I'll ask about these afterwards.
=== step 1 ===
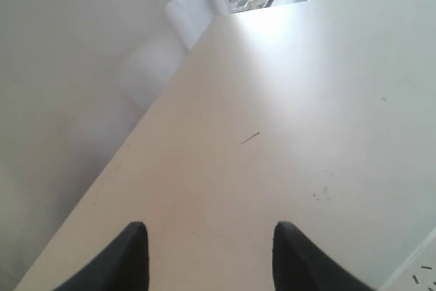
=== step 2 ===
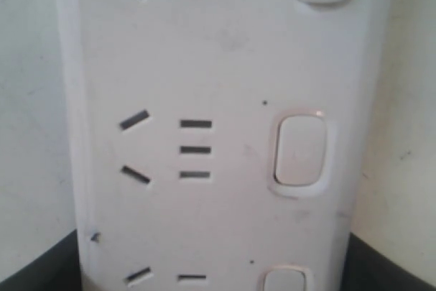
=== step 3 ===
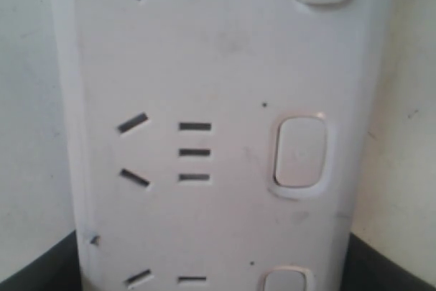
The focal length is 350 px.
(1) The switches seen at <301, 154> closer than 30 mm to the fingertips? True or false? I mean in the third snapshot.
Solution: False.
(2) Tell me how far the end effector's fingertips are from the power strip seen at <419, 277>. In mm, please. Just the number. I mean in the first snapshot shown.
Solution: 248
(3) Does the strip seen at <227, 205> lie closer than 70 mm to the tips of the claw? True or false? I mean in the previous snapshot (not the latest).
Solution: True.
